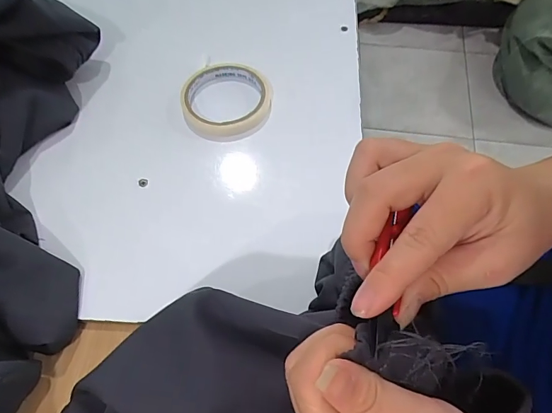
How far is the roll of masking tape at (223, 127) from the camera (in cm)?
42.5
